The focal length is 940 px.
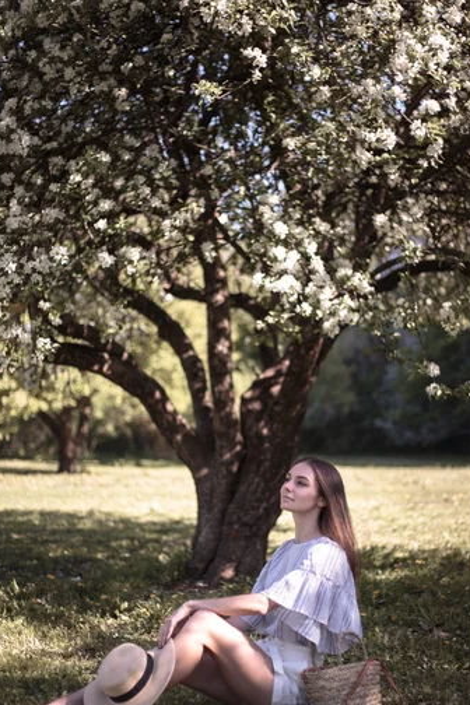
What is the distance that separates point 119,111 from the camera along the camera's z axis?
805cm

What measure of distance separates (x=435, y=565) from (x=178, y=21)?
6087 millimetres

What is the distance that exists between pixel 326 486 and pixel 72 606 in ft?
13.4

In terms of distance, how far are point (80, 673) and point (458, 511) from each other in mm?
10946

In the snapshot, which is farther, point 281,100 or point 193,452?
point 193,452

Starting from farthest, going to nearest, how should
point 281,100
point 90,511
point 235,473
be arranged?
point 90,511, point 235,473, point 281,100

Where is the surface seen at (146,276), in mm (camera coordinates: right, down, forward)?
(-755, -648, 8004)

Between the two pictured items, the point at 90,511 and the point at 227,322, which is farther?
the point at 90,511

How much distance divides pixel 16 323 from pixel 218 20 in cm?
301

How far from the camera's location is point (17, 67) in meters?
7.50

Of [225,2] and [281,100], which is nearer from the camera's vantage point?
[225,2]

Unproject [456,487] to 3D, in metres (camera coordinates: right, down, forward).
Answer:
(5.09, 3.10, 21.37)

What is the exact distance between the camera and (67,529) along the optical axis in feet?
48.7

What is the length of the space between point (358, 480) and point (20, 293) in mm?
19960

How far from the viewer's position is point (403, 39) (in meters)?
6.68

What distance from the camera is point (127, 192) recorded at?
782cm

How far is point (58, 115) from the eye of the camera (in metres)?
7.92

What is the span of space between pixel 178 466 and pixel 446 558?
25960 millimetres

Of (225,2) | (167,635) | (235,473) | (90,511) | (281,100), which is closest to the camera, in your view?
(167,635)

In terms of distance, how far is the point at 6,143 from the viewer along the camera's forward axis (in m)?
7.28

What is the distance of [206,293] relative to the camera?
983 cm

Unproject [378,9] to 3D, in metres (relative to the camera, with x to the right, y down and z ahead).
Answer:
(1.02, -2.44, 6.71)

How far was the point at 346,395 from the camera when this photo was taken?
160ft
